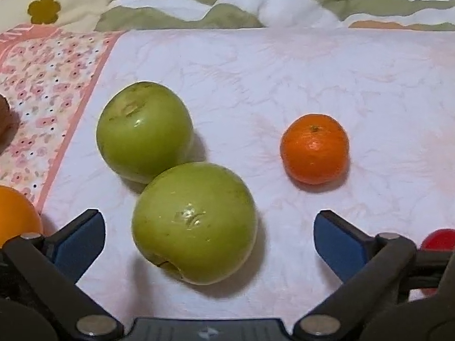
Planning a pinch grasp: is the large yellowish apple near (x=194, y=226) narrower than the 12 cm finger gap? True or false?
True.

Estimate the real-world distance between the large yellowish apple near (x=194, y=226) and the red cherry tomato near (x=440, y=240). Reply in plain English.
Close to 11.1 cm.

